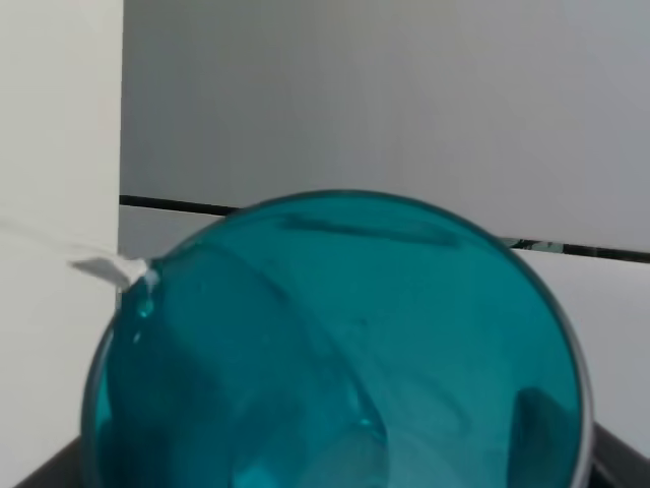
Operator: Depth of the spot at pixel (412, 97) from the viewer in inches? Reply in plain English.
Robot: The spot at pixel (412, 97) is at a depth of 13.1 in.
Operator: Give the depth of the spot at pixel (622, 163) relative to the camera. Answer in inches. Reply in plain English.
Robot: In camera coordinates, the spot at pixel (622, 163) has a depth of 11.4 in.
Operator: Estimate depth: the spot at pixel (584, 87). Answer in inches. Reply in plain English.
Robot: Seen from the camera, the spot at pixel (584, 87) lies at a depth of 11.6 in.
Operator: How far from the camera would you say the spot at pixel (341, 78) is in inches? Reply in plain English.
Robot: From where the picture was taken, the spot at pixel (341, 78) is about 13.8 in away.
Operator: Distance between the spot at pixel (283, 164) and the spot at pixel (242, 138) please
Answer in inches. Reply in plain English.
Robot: The spot at pixel (283, 164) and the spot at pixel (242, 138) sit about 1.3 in from each other.
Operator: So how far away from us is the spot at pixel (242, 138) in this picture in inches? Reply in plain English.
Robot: Looking through the camera, the spot at pixel (242, 138) is about 15.0 in away.
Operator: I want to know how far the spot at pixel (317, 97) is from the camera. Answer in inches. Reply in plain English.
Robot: Seen from the camera, the spot at pixel (317, 97) lies at a depth of 14.1 in.
